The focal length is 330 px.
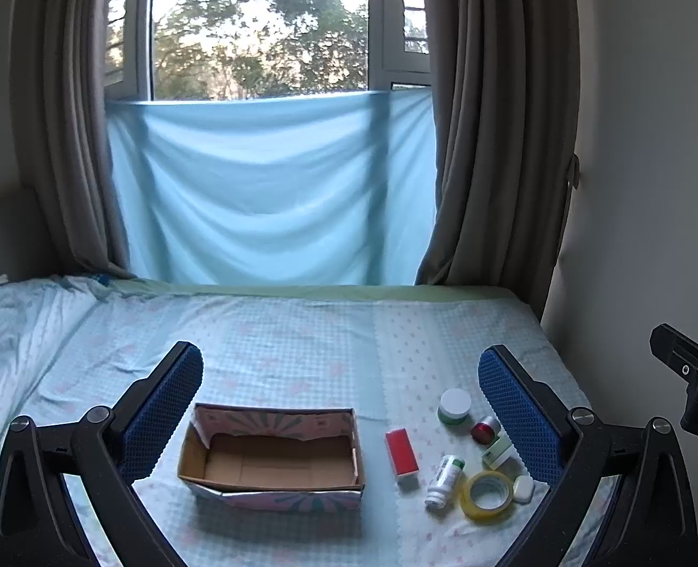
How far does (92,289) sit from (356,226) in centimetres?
109.5

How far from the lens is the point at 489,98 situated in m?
0.70

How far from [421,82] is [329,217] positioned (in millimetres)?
577

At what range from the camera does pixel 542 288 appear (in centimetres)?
103.8

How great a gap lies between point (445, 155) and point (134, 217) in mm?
1214

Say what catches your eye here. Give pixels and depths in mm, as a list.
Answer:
- open box (273,455): 621 mm

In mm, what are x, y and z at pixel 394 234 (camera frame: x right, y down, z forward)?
(169, -183, 1215)

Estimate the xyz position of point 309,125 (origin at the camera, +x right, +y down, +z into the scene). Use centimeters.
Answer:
(-13.3, -52.6, 101.0)

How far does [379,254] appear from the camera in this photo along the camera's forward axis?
1.26 metres

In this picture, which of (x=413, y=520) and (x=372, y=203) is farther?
(x=372, y=203)

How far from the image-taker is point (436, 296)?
1135mm

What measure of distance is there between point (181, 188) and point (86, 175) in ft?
1.36

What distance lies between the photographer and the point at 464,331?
3.278 feet

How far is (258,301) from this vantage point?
1.10 m

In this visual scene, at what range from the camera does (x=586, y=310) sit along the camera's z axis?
32.02 inches

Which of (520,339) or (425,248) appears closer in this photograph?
(520,339)

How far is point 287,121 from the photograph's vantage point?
1000mm

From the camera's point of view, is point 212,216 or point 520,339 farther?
point 212,216
